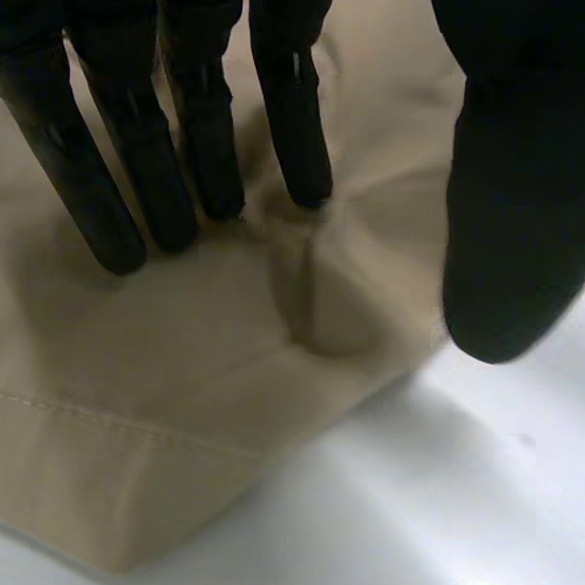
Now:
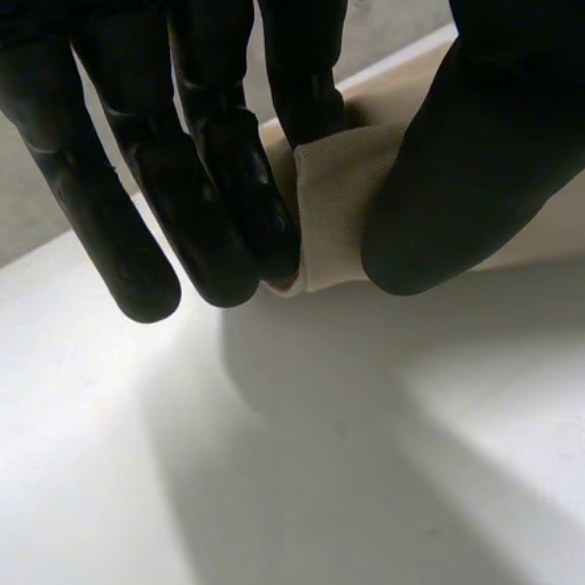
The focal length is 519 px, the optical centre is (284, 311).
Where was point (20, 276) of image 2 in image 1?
out of view
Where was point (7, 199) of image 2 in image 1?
out of view
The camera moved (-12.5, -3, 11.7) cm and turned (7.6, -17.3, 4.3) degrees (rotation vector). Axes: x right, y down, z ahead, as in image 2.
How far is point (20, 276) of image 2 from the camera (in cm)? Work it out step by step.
In image 1: out of view, so can't triangulate
Depth ≈ 53.2 cm
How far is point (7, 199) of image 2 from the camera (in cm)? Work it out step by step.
In image 1: out of view, so can't triangulate
Depth ≈ 57.4 cm
